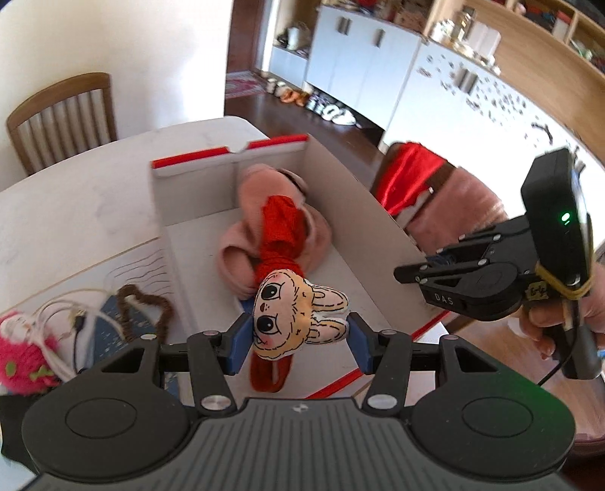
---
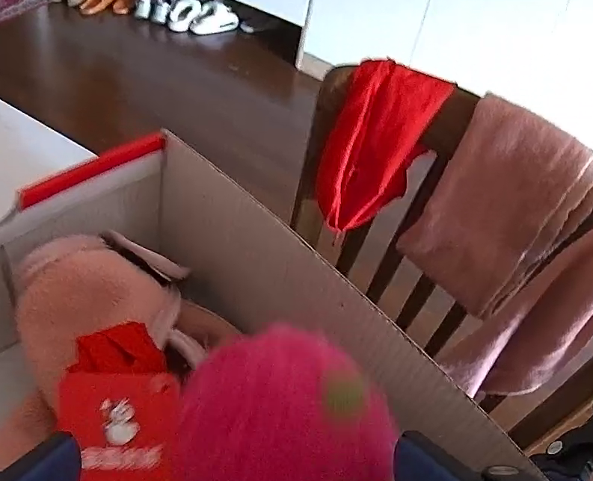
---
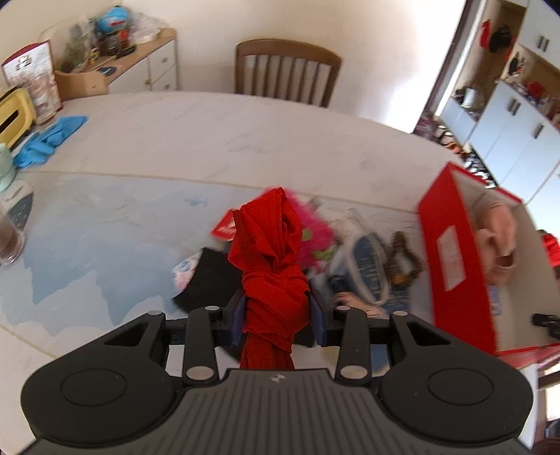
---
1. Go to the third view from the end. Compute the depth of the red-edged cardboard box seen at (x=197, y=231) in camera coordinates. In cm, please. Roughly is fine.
The camera is 35 centimeters from the red-edged cardboard box seen at (x=197, y=231).
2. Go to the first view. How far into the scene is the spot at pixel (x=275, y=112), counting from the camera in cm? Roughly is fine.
Maybe 217 centimeters.
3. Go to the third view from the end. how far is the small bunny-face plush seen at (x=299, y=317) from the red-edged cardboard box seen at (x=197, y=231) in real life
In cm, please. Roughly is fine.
Straight line: 26 centimeters.
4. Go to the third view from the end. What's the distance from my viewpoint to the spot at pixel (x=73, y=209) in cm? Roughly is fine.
Depth: 34 centimeters.
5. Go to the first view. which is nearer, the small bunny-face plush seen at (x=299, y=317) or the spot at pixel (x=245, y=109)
That's the small bunny-face plush seen at (x=299, y=317).
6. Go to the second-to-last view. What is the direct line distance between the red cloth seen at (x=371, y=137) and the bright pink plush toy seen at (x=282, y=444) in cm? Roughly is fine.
48 centimeters or so.
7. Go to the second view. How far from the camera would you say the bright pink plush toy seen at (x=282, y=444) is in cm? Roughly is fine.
Roughly 15 centimeters from the viewpoint.
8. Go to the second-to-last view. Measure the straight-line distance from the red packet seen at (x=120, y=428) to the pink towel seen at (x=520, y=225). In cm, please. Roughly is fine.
Approximately 48 centimeters.
